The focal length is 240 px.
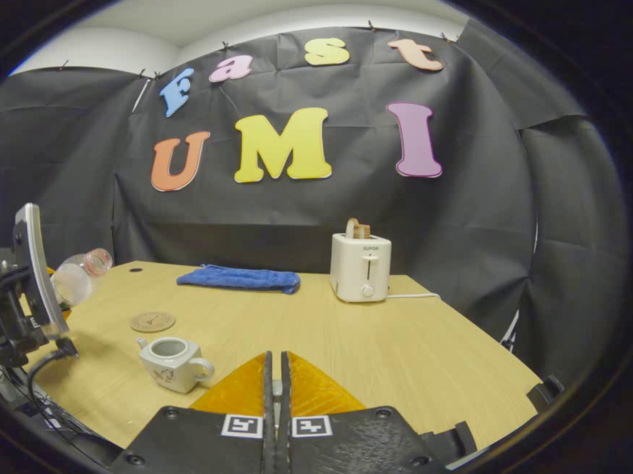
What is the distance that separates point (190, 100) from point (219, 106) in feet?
0.760

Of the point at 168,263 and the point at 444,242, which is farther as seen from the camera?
the point at 168,263

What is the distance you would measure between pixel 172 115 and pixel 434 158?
1.208 metres

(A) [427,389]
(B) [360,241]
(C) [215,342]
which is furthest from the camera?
(B) [360,241]

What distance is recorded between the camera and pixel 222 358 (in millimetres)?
267

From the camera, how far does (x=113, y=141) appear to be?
2.681 feet

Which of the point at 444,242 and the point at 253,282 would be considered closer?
the point at 253,282

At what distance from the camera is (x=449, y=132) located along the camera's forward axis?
620mm

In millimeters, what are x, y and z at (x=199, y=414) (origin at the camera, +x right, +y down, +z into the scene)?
(-40, 76, 53)

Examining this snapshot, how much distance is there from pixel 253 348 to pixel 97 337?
29.6cm

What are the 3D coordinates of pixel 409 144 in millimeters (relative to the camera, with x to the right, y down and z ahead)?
(309, -338, 651)

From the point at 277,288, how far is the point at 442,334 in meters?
0.441

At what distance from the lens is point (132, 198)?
0.851m

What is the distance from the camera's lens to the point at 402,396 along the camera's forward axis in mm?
193

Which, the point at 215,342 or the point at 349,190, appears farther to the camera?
the point at 349,190

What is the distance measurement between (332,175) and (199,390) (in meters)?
0.726

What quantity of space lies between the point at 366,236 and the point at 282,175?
386mm

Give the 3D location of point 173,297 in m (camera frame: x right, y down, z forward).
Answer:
(-0.357, 0.173, 0.485)

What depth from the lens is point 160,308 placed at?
0.409 meters

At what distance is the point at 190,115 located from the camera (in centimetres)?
85.3

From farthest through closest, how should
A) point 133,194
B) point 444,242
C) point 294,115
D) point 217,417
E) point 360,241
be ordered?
point 133,194 → point 294,115 → point 444,242 → point 360,241 → point 217,417

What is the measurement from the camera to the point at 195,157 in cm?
83.4

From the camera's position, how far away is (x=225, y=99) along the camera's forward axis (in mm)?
818
